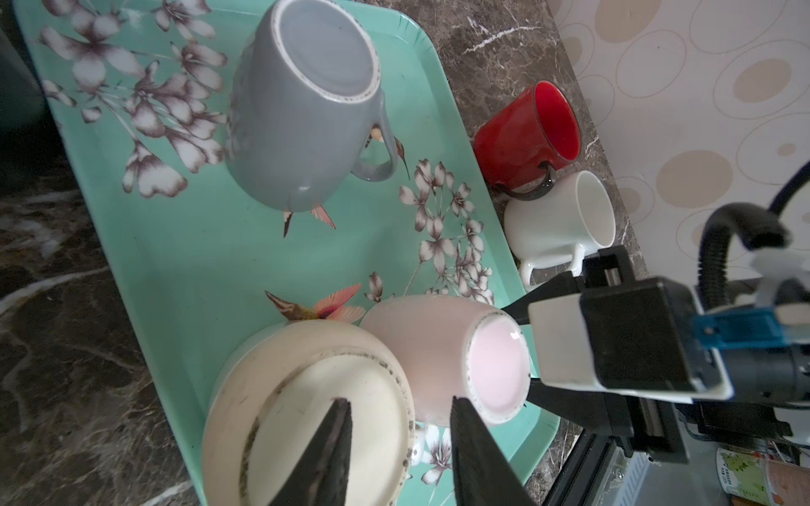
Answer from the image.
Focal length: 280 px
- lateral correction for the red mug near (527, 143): Right
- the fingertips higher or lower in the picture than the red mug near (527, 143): Lower
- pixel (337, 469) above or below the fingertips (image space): Below
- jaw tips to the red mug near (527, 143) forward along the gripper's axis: 240 millimetres
